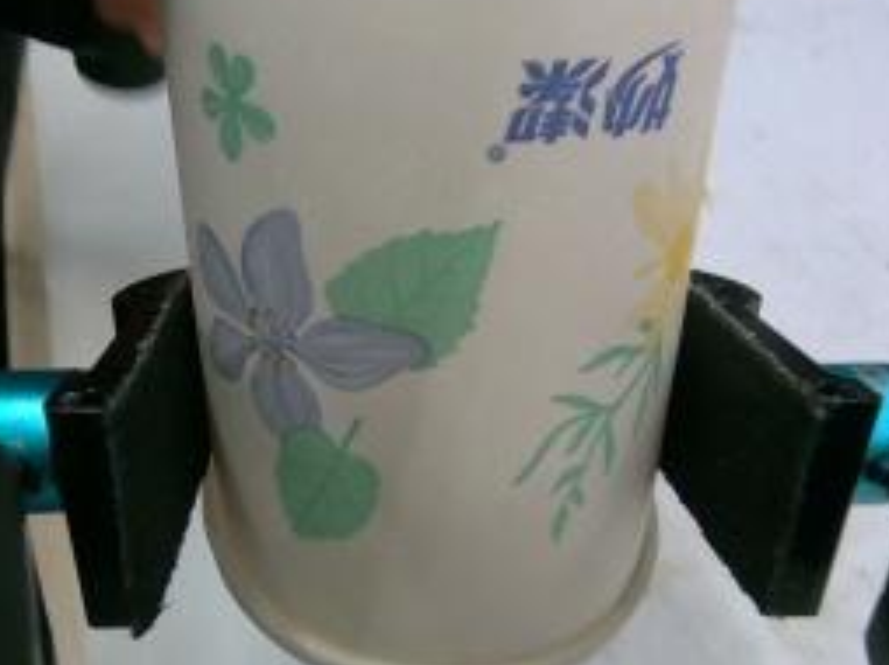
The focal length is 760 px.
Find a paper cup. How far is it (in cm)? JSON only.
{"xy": [446, 96], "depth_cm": 6.3}
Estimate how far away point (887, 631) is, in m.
0.074
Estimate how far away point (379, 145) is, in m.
0.066
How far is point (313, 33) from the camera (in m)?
0.063
